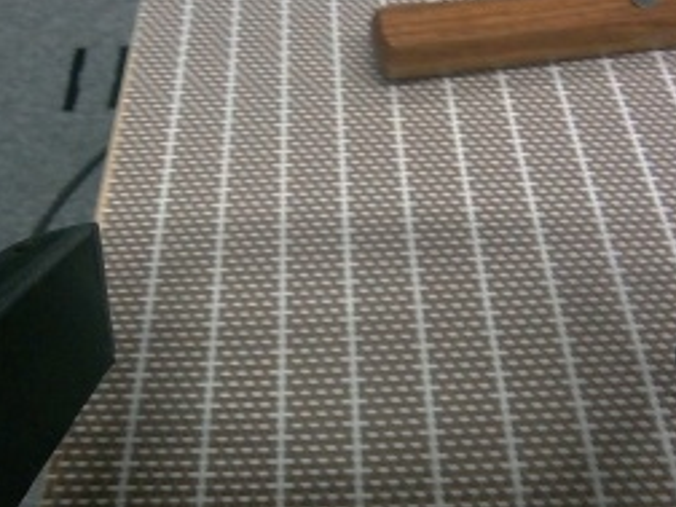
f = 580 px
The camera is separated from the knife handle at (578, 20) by 5 in.
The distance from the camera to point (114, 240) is 5 in.
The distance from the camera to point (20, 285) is 3 in.
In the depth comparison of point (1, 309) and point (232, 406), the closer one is point (1, 309).
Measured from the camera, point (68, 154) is 36 in away.
